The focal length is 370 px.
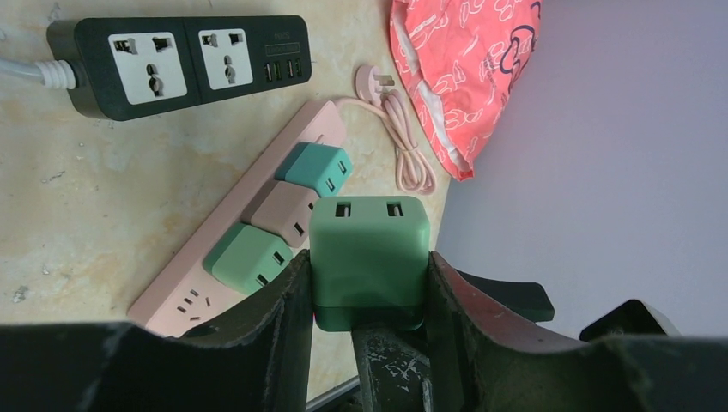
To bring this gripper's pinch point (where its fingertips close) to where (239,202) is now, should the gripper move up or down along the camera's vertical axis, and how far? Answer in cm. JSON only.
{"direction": "up", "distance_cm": 2.2}

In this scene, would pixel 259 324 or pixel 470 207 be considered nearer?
pixel 259 324

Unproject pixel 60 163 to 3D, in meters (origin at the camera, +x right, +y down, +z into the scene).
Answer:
(-0.166, -0.023, 0.197)

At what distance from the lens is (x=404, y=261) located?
0.123 m

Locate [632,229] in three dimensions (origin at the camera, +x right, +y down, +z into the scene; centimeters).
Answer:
(43.2, 3.9, 60.5)

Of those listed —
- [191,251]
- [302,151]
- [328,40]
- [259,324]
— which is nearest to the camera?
[259,324]

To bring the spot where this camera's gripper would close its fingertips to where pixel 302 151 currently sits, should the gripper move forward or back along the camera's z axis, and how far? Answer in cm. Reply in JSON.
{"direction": "forward", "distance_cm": 14.2}

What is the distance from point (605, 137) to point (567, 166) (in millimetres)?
76

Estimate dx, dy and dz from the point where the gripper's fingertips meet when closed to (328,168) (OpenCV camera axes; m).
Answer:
(-0.031, -0.047, 0.123)

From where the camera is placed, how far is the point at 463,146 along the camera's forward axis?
2.183 ft

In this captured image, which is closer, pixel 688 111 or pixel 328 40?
pixel 328 40

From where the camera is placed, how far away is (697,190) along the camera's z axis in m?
0.566

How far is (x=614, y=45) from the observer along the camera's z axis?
2.096 ft

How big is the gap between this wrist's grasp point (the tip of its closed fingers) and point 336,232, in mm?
33

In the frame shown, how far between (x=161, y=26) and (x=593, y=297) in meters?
0.699

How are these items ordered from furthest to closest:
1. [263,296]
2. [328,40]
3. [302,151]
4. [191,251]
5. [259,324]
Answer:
1. [328,40]
2. [302,151]
3. [191,251]
4. [263,296]
5. [259,324]

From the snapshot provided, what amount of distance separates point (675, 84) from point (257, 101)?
66.3cm

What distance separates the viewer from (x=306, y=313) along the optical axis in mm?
115

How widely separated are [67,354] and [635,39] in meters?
0.817

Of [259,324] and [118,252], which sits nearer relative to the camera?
[259,324]

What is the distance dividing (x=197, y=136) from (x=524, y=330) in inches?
9.93

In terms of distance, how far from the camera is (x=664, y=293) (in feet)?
1.893

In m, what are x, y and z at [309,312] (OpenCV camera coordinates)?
(-0.020, 0.034, 0.120)

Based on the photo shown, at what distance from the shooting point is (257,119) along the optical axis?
0.300 metres

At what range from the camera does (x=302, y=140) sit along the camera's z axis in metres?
0.309

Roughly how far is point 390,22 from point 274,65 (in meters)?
0.203

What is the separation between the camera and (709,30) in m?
0.575
